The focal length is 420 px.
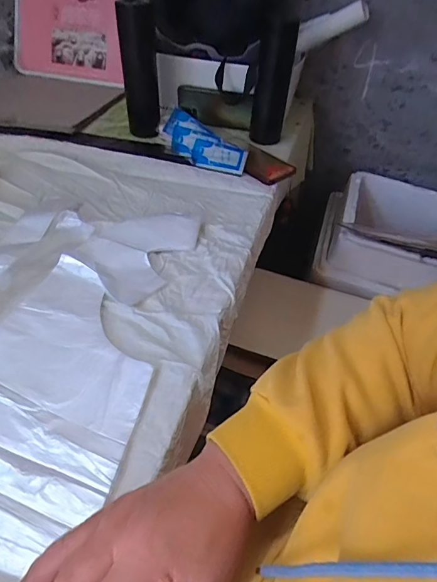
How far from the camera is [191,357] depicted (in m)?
0.457

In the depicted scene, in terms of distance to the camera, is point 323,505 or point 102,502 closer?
point 323,505

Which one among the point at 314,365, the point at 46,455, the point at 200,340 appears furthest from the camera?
the point at 200,340

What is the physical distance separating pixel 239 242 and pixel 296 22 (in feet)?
1.260

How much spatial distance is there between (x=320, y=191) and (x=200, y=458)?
899 mm

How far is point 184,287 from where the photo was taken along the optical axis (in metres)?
0.536

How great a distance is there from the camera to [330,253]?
88.4cm

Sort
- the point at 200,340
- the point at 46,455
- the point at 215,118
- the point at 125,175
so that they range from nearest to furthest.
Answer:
the point at 46,455, the point at 200,340, the point at 125,175, the point at 215,118

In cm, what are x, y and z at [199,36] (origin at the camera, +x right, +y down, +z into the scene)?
(-3.6, -49.2, 81.6)

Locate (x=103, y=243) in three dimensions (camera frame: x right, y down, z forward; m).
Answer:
(-0.156, -0.064, 0.573)

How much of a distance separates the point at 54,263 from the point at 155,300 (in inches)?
5.95

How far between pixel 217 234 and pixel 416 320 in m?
0.340

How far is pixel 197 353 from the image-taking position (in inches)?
18.13

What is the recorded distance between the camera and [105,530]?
27.5 centimetres

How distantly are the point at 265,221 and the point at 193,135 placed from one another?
224 mm

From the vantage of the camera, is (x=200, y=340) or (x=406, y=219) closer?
(x=200, y=340)

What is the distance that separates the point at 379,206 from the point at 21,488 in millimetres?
918

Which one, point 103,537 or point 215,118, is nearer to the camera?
point 103,537

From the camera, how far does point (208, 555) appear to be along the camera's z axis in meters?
0.266

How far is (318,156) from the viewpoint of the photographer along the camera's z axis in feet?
3.249

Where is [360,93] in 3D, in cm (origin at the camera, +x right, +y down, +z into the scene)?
(29.0, -40.3, 86.1)

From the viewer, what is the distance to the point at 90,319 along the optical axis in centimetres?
48.6

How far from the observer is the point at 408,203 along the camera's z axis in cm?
98.2
